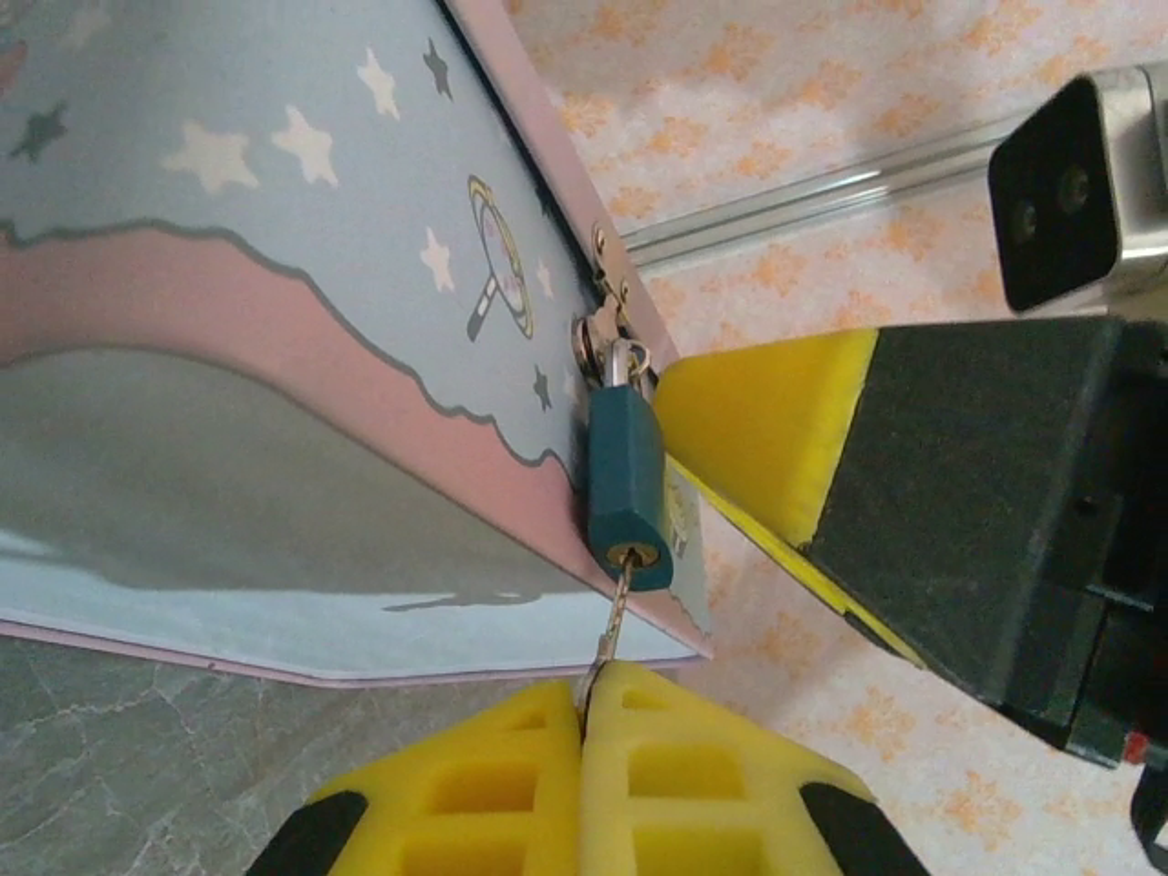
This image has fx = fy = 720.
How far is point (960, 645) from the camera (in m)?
0.10
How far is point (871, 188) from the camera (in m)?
0.67
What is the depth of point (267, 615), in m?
0.12
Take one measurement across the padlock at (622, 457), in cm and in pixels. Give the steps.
Physical size ≈ 4.2 cm
Opposite edges: (614, 342), (633, 590)
Size in the image = √((633 − 614)² + (590 − 342)²) = 249 px
